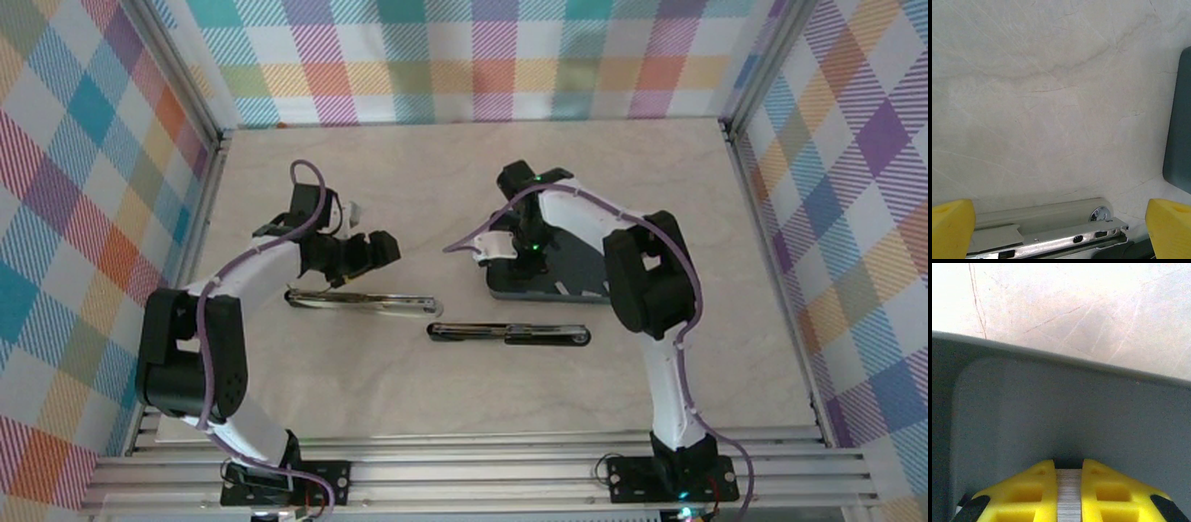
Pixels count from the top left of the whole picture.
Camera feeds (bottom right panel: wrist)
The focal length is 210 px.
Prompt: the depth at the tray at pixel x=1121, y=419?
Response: 8.5 centimetres

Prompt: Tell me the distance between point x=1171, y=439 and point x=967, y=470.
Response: 8.9 centimetres

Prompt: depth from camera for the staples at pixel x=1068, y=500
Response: 8.7 centimetres

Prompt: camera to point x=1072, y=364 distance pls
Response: 8.1 centimetres

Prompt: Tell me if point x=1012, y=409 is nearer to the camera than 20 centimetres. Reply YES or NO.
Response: YES

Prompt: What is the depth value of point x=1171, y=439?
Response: 8.6 centimetres

